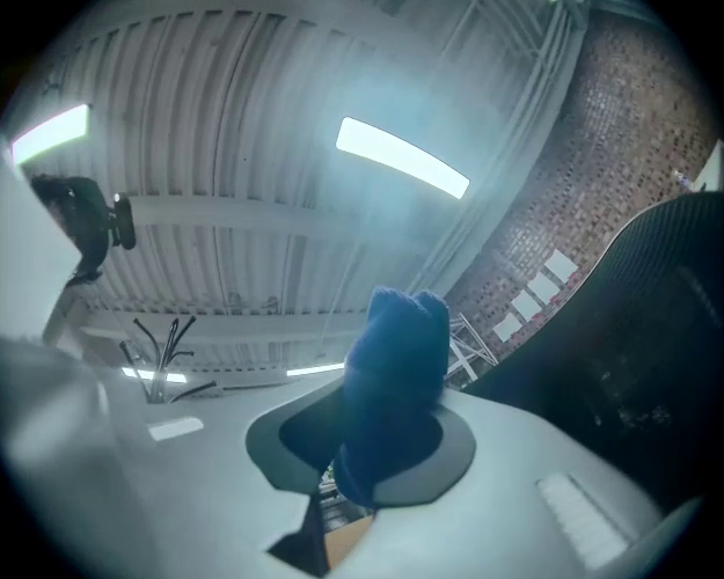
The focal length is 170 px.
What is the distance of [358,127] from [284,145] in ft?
2.434

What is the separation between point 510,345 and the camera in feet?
5.121

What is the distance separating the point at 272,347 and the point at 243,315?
103.6 cm

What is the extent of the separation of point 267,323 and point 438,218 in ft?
9.003

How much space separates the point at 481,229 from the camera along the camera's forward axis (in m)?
1.861

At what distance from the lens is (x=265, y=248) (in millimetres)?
1681

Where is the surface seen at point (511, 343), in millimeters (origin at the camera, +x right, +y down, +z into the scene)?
(1676, 608, 1552)

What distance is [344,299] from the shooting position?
8.779ft

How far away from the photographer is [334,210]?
65.26 inches

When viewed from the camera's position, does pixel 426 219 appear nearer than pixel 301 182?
No

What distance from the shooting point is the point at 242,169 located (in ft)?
3.615

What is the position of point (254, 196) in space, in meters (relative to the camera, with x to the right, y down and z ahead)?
(-0.950, -0.820, 1.292)

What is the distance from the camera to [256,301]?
2109 mm

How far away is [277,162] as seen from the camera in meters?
1.176

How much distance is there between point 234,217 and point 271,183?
1.419 ft

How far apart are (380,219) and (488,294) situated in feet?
5.154

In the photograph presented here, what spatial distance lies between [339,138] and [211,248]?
5.279 ft

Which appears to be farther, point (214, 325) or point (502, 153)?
point (214, 325)

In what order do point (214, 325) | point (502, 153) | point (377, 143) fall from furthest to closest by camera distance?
point (214, 325), point (502, 153), point (377, 143)

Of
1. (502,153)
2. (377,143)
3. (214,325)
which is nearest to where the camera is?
(377,143)

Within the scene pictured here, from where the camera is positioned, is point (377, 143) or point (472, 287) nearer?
point (377, 143)

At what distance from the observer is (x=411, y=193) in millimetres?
1749

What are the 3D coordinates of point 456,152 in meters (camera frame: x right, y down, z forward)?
(1.060, -1.546, 1.509)
